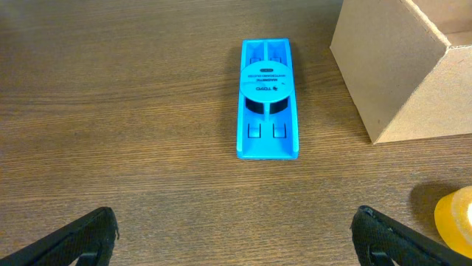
Which way must you shift to be aligned with the tape roll at (x=453, y=211): left or right? Tell me briefly.
Right, judging by the image.
how far till the fingertips are even with the tape roll at (x=453, y=211)
Tell me briefly.
Roughly 51mm ahead of the tips.
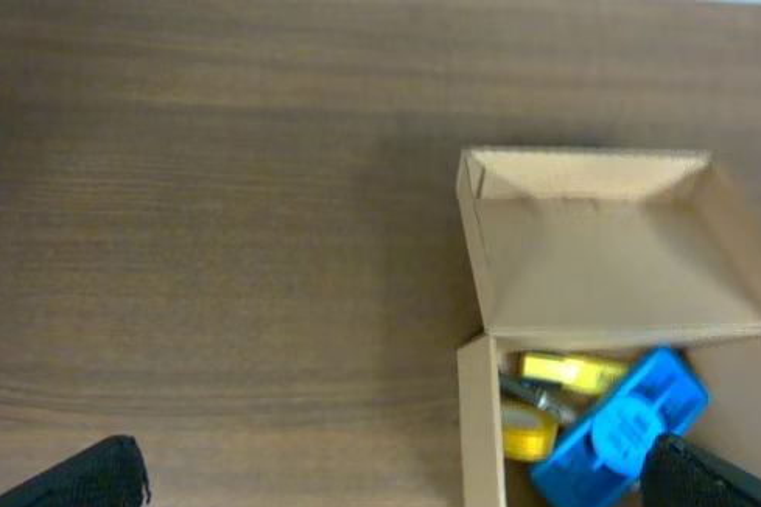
Which way must you shift to be aligned with the tape roll at (x=529, y=428): left or right? Tell me briefly.
Right, judging by the image.
how far till the fingertips are even with the tape roll at (x=529, y=428)
Tell me briefly.
Roughly 204mm ahead of the tips.
